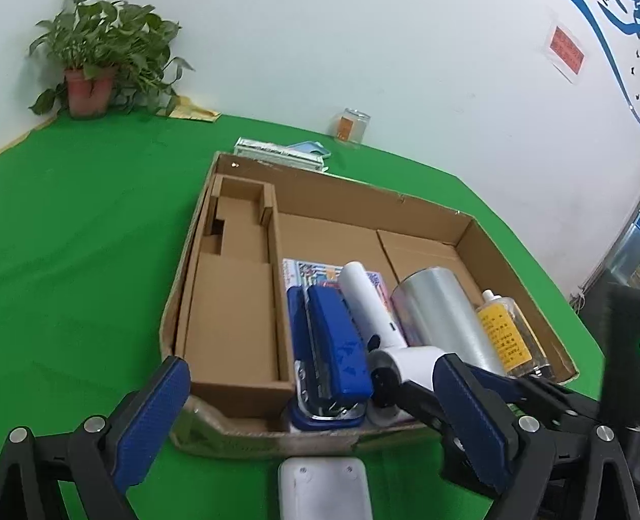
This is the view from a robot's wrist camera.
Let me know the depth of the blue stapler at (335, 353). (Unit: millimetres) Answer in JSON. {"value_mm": 235}
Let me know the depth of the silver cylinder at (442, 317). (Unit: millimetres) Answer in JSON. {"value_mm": 305}
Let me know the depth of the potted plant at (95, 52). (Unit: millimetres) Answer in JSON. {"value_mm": 437}
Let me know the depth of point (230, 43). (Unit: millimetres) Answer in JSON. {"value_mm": 686}
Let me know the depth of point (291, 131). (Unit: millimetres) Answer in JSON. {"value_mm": 859}
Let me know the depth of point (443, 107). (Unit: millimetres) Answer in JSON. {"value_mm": 916}
